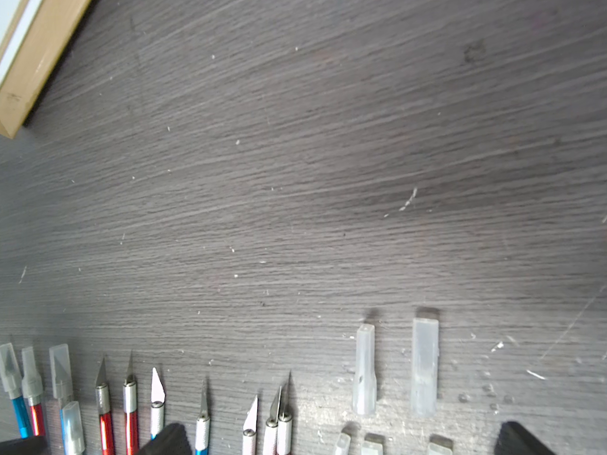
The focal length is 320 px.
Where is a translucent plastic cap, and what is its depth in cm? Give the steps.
Location: (426, 328)
Endpoints: (423, 416), (426, 319)
Size in the image = sqrt((426 - 423)^2 + (416 - 319)^2) = 97 px
Real size: about 4.3 cm
Distance = focal length * real size / size in the image = 320 * 4.3 / 97 = 14.2 cm
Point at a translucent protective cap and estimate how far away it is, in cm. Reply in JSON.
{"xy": [366, 380], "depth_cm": 16.0}
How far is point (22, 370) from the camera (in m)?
0.301
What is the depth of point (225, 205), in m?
0.191
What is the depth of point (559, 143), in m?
0.125
